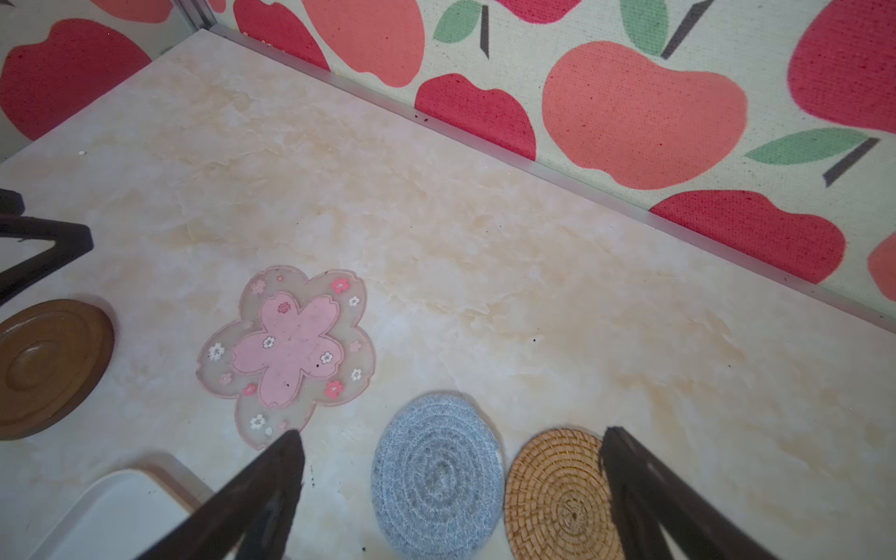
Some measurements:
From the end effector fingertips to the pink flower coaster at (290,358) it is 24 cm.
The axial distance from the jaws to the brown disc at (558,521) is 7 cm.
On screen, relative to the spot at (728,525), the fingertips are higher.
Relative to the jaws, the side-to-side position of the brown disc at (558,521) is 8 cm to the right.
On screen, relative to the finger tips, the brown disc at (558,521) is lower.
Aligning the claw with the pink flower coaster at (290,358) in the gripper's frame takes 14 cm to the left and 11 cm down.
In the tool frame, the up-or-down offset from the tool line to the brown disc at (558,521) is 18 cm down.
